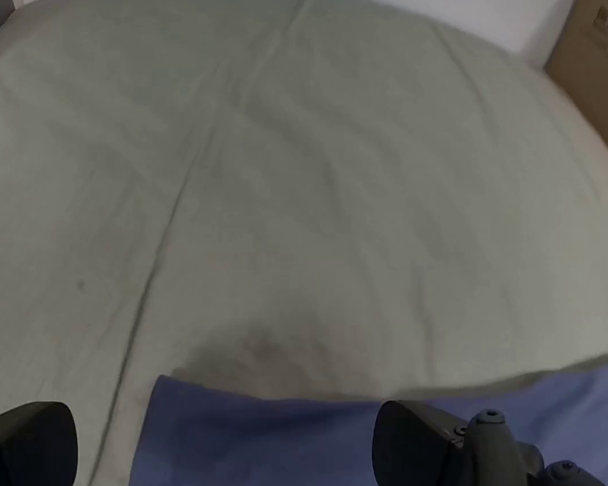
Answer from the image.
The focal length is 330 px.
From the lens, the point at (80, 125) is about 21.2 cm away.
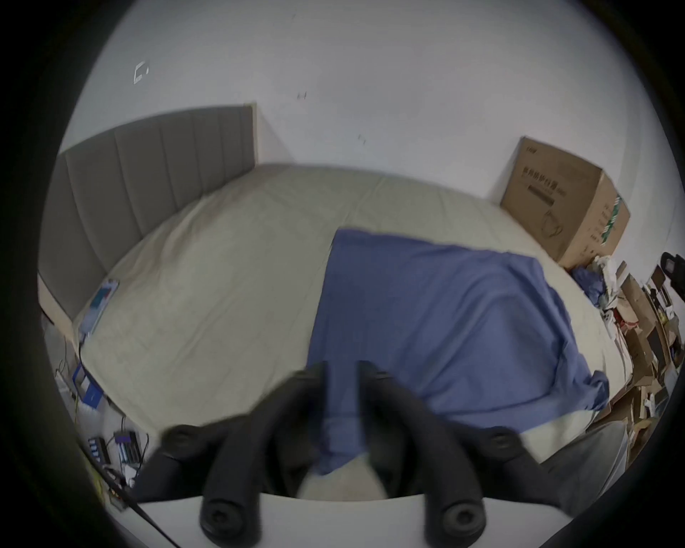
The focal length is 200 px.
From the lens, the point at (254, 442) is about 4.3 cm away.
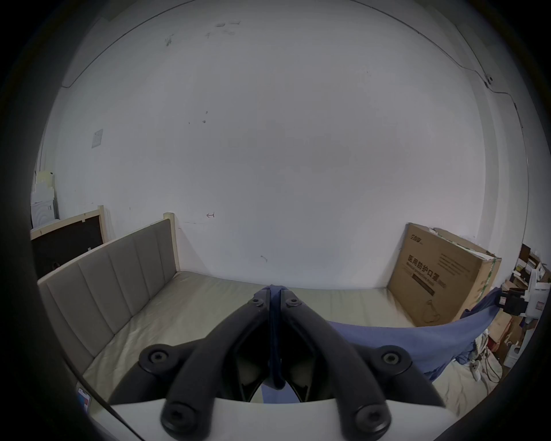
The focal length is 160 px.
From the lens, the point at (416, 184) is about 80.1 cm away.
